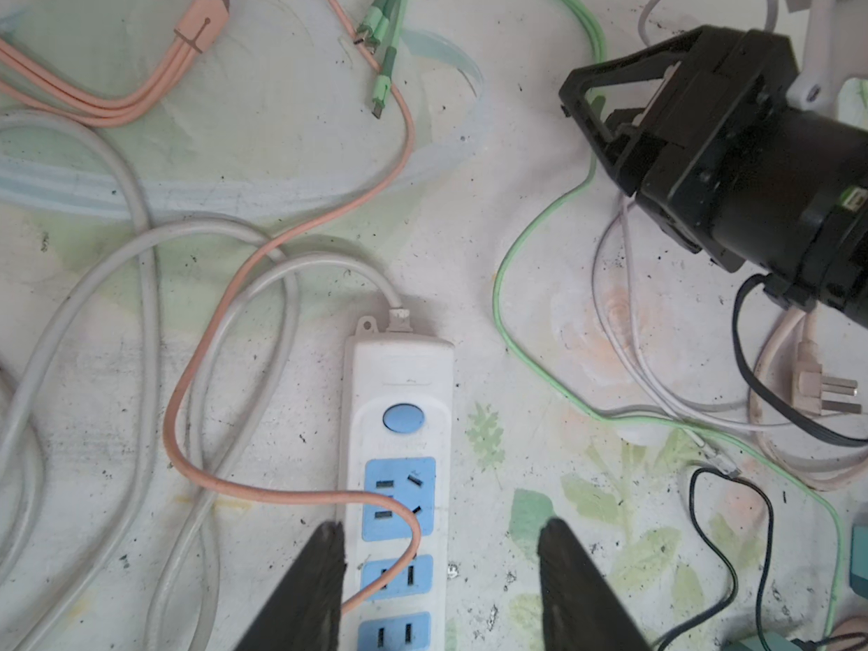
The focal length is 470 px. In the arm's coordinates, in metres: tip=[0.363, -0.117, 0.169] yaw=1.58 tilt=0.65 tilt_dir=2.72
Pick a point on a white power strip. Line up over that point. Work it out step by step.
White power strip: pixel (398, 366)
Where the gripper would land: (352, 435)
Offset right in the picture ≈ 0.020 m
Offset up in the picture ≈ 0.029 m
Picture right, in the arm's axes = (cos(yaw), sin(yaw)) = (cos(1.58), sin(1.58)) = (-0.009, 1.000)
Picture up, in the arm's axes = (-sin(yaw), cos(yaw)) = (-1.000, -0.009)
Move = offset right * picture right + offset up * picture up = 0.020 * (-0.009, 1.000) + 0.029 * (-1.000, -0.009) = (-0.029, 0.020) m
Goal = tip + move = (0.363, -0.117) + (-0.029, 0.020) = (0.334, -0.097) m
Length of the move = sqrt((-0.029)^2 + 0.020^2) = 0.035 m
Lined up before moving (within 0.02 m)? 0.035 >= 0.02, so no
